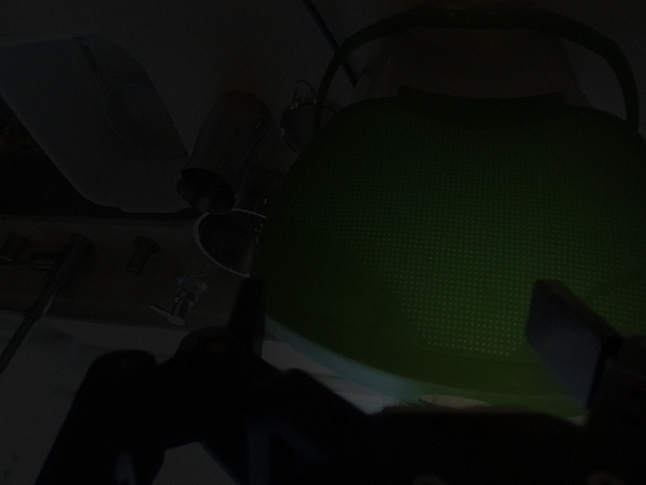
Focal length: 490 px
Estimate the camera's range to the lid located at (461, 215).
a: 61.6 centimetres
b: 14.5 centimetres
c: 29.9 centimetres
c: 29.9 centimetres
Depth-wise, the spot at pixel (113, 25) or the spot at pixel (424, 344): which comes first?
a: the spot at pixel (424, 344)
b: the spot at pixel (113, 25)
a: the spot at pixel (424, 344)
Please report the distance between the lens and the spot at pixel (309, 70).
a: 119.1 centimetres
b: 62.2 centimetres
b: 62.2 centimetres
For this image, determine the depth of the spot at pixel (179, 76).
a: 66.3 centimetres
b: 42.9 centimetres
a: 66.3 centimetres
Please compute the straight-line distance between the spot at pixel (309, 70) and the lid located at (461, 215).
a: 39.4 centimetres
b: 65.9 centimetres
a: 39.4 centimetres
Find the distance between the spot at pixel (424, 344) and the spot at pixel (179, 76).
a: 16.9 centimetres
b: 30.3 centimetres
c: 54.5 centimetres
c: 54.5 centimetres
